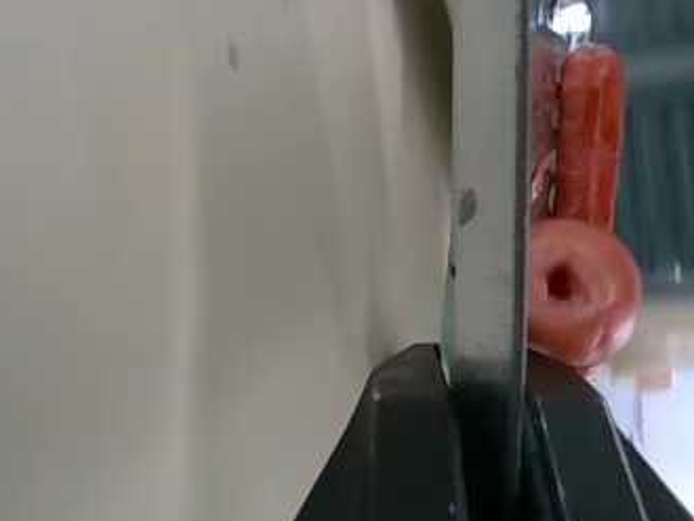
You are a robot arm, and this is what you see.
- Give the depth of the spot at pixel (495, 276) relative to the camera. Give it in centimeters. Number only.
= 7.1
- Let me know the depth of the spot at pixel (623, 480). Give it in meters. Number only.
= 0.064
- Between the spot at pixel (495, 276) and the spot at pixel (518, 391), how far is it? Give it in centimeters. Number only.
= 1.0
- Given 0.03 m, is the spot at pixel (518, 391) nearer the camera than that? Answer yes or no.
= no
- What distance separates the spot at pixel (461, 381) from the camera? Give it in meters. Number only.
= 0.072
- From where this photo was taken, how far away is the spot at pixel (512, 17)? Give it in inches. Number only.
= 2.9
